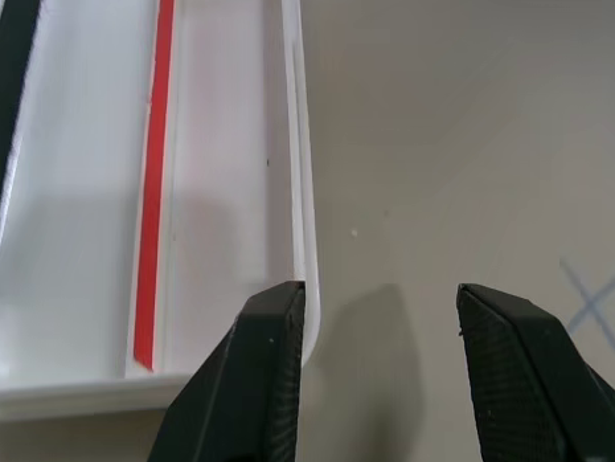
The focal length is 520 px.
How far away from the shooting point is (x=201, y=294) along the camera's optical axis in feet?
0.433

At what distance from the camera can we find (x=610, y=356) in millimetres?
114

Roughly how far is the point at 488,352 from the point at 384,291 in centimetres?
4.6

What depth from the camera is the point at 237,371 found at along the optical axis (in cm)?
6.8

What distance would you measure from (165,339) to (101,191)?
48 mm

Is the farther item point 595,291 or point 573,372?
point 595,291

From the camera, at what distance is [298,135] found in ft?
0.438

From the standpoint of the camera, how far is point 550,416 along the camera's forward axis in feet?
0.197

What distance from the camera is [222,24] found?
178 millimetres

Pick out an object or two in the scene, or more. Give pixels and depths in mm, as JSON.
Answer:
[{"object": "faint blue cross", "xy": [593, 303], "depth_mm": 121}]

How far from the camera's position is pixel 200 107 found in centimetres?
16.2

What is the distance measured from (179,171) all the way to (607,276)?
0.384 feet

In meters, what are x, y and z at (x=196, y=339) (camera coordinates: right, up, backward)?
(-0.027, -0.027, -0.129)

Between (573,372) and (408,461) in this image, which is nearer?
(573,372)

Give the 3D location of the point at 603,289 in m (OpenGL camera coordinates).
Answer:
(0.073, -0.014, -0.122)

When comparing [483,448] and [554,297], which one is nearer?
[483,448]

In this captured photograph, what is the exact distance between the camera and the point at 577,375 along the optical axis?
0.208 feet

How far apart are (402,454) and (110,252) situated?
8.8 cm
